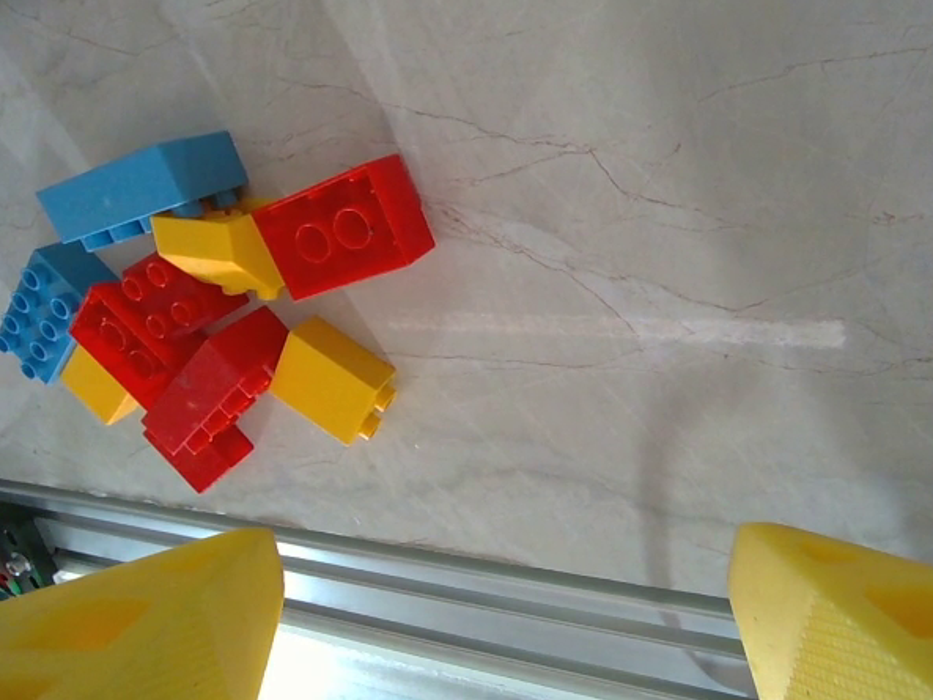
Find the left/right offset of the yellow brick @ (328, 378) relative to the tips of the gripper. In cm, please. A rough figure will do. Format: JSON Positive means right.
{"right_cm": -6}

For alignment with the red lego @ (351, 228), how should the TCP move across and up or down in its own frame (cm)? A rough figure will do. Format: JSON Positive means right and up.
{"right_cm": -4, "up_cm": 2}

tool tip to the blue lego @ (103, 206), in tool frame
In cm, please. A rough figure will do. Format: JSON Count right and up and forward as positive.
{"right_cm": -13, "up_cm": 2, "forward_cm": 13}

